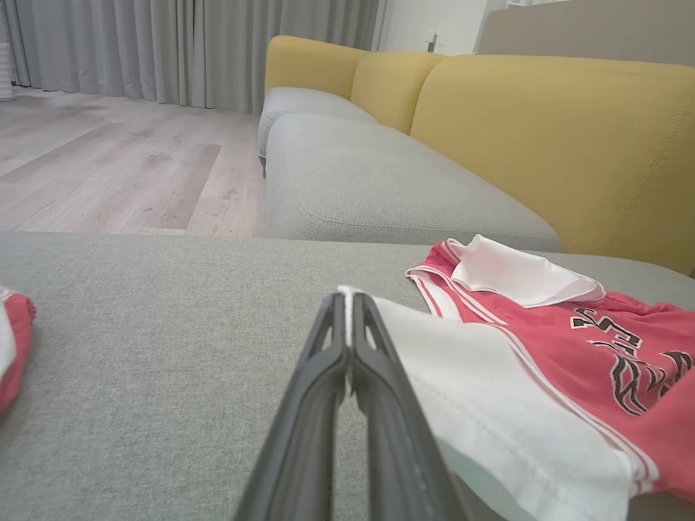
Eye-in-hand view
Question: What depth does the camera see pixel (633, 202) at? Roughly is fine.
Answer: Looks like 653 mm.

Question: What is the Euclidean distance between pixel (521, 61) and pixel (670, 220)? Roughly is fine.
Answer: It comes to 635 mm.

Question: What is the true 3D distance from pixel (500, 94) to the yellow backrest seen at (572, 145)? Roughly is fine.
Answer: Straight line: 350 mm.

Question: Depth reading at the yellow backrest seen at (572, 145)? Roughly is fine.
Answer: The camera is 765 mm from the yellow backrest seen at (572, 145).

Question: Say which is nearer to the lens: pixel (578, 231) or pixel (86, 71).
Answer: Should be pixel (578, 231).

